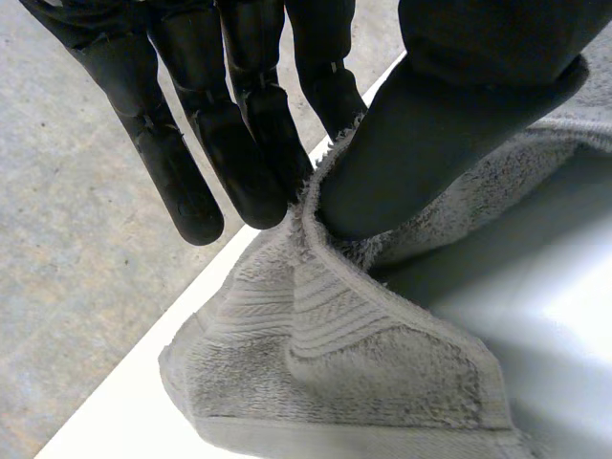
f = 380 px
Estimate how far from the lens pixel (173,324) is.
1) 53.3 centimeters
2) 78.2 centimeters
1) 53.3 centimeters
Estimate how far from the lens pixel (108,211) is.
1) 57.3 centimeters
2) 88.5 centimeters
1) 57.3 centimeters
Estimate how far from the lens pixel (101,194) is.
1) 56.9 centimeters
2) 120.7 centimeters
3) 12.7 centimeters
4) 26.8 centimeters
1) 56.9 centimeters
Estimate how far from the lens pixel (135,244) is.
1) 37.4 centimeters
2) 93.2 centimeters
3) 147.1 centimeters
4) 59.1 centimeters
4) 59.1 centimeters
Estimate how far from the lens pixel (120,270) is.
1) 15.1 centimeters
2) 7.7 centimeters
3) 58.0 centimeters
4) 29.6 centimeters
3) 58.0 centimeters
Estimate how far from the lens pixel (94,185) is.
1) 108.6 centimeters
2) 208.9 centimeters
3) 29.4 centimeters
4) 56.5 centimeters
4) 56.5 centimeters
